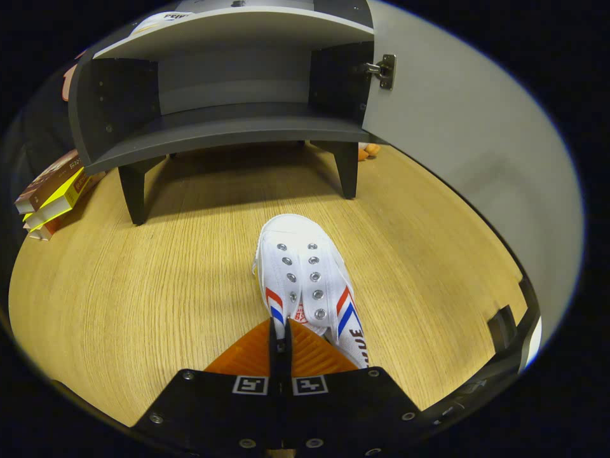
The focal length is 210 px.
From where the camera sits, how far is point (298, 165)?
38.9cm

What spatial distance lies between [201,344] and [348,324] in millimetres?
130

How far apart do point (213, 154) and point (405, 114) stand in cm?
39.8

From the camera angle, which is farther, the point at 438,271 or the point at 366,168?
the point at 366,168

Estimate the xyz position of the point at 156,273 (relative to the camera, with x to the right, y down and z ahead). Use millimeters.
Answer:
(-167, 58, 188)

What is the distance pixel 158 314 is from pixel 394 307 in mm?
244

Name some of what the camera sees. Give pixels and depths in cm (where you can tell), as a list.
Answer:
- door [454,145]
- wooden table [136,286]: 17.1 cm
- shoe [308,280]
- open cabinet [226,89]: 34.2 cm

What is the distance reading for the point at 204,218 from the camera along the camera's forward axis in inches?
10.20

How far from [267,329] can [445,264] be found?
25.9 centimetres

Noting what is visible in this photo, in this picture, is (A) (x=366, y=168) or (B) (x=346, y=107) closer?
(B) (x=346, y=107)

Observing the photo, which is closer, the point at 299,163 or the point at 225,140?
the point at 225,140

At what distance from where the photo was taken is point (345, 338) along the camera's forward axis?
0.398 ft

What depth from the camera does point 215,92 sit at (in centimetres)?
34.0

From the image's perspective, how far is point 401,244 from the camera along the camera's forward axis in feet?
0.86

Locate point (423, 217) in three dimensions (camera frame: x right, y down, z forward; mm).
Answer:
(207, -25, 322)

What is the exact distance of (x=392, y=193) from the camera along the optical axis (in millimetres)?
360

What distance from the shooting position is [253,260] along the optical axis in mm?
218

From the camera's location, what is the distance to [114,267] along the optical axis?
0.596ft
